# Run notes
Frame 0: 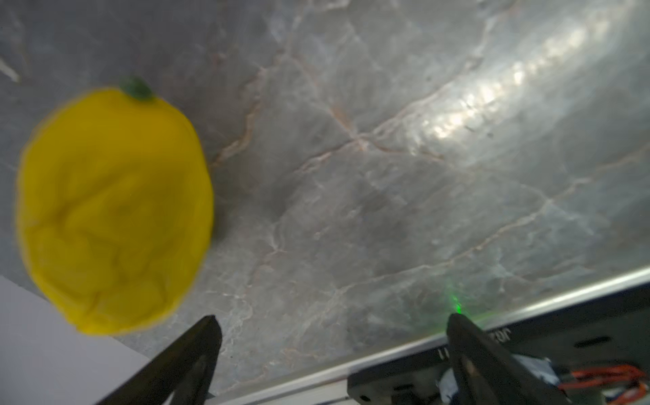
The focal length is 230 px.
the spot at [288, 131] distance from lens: 9.0 centimetres
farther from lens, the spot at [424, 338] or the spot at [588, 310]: the spot at [424, 338]
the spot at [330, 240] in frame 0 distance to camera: 11.5 centimetres
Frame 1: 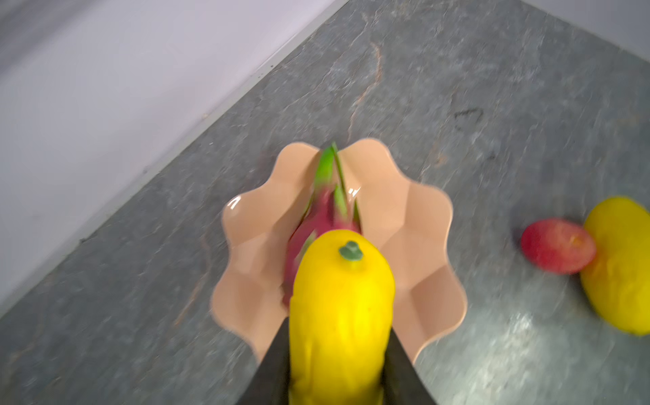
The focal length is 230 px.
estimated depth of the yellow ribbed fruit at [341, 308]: 6.2 centimetres
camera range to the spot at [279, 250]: 28.5 centimetres
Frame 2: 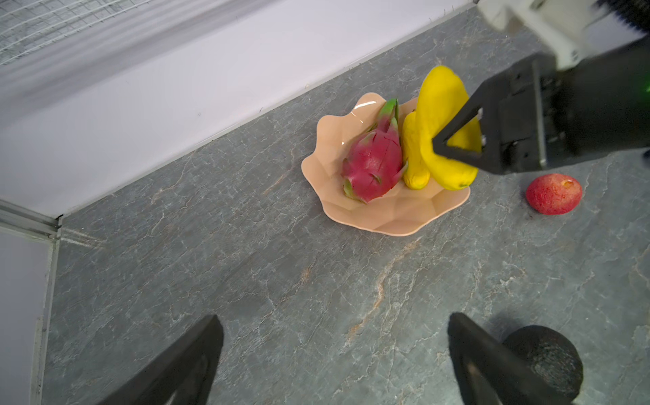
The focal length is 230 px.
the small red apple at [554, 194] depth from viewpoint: 30.7 centimetres
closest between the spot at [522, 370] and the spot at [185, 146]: the spot at [522, 370]
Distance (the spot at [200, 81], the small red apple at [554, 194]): 62.0 centimetres
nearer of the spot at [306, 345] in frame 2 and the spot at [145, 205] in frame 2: the spot at [306, 345] in frame 2
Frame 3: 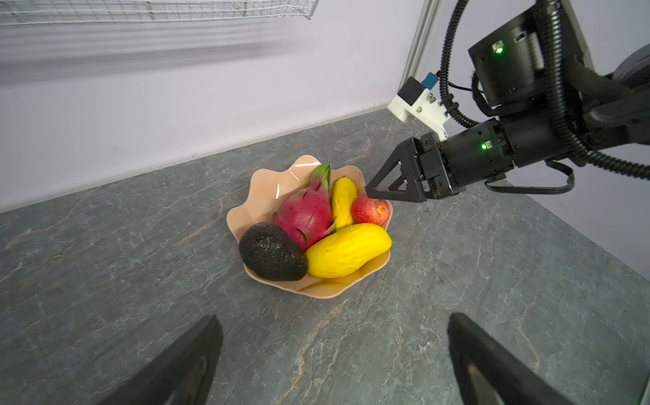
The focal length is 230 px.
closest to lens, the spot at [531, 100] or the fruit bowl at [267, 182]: the spot at [531, 100]
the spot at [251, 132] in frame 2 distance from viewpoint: 51.2 centimetres
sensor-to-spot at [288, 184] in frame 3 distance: 42.8 centimetres
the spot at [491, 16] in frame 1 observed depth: 37.5 centimetres
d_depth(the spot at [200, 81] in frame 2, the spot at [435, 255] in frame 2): 12.3 centimetres
